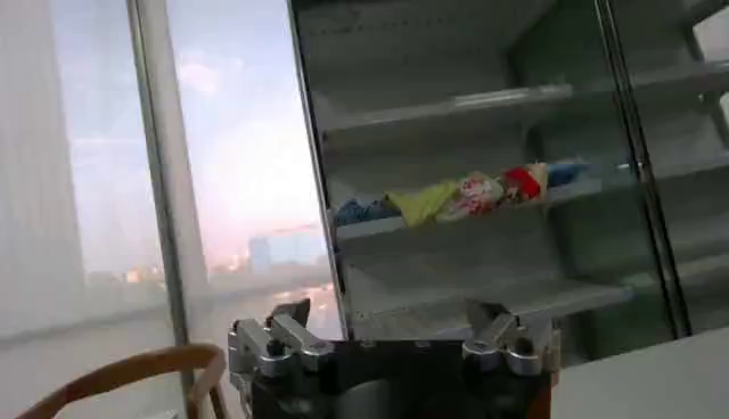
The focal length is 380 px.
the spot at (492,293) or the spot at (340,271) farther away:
the spot at (492,293)
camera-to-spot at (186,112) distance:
169 cm
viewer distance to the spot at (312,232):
167 cm
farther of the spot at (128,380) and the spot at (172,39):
the spot at (172,39)
